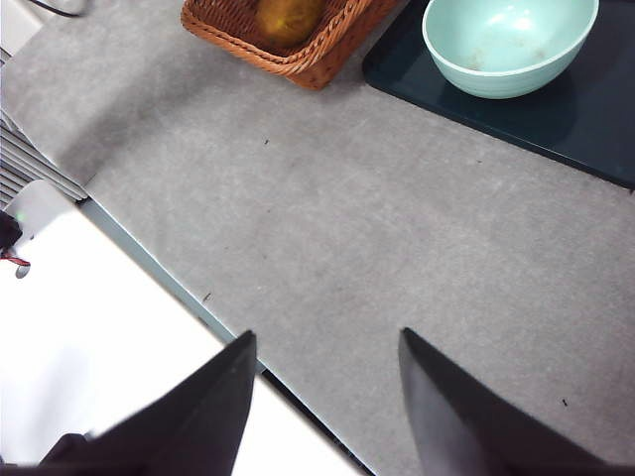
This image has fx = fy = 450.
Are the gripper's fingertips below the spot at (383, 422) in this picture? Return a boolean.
false

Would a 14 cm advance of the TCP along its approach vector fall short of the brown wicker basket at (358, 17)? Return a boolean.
true

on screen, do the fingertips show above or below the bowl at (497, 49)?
below

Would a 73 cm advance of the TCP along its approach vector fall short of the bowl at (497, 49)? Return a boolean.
false

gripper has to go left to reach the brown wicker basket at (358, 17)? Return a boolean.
false

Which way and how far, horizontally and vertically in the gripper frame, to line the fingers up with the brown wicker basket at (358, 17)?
right 2.9 cm, up 10.9 cm

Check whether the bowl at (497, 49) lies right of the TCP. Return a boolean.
true

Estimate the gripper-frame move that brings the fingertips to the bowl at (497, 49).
right 14.6 cm, up 8.3 cm, forward 31.0 cm

